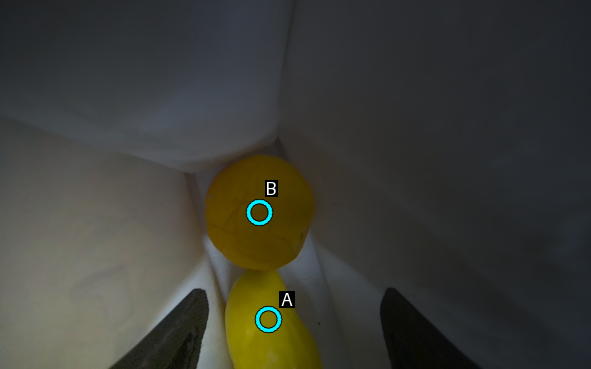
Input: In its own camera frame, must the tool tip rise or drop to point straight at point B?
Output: Up, in its own frame.
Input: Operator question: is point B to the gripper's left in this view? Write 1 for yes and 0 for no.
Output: 1
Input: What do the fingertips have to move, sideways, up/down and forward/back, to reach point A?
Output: You'd move 14 mm left, 43 mm down and 20 mm forward.
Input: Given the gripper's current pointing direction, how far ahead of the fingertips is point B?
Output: Approx. 34 mm.
